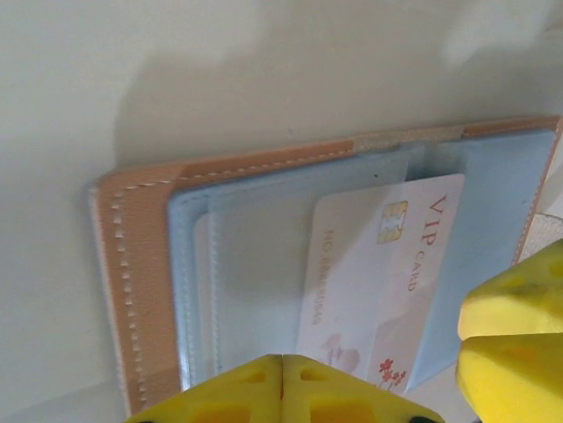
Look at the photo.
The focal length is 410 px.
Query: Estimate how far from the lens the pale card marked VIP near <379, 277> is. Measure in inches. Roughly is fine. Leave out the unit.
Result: 5
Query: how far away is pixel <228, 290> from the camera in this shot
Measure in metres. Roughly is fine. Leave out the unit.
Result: 0.09
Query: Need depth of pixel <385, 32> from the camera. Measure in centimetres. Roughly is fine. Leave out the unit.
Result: 9
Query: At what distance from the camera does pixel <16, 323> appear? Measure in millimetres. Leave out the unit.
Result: 72
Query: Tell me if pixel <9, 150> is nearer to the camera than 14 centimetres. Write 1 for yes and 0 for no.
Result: 1
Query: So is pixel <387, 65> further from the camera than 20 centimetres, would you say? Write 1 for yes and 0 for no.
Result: 0
